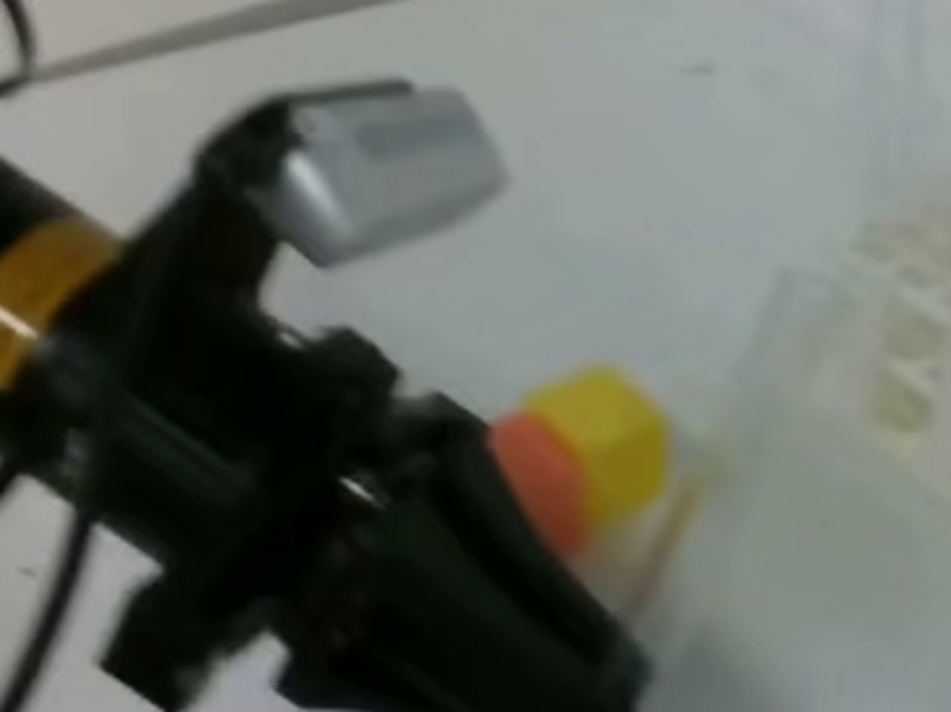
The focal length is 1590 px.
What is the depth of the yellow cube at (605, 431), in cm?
52.6
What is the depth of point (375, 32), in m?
0.811
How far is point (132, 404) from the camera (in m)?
0.315
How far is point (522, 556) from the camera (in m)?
0.333
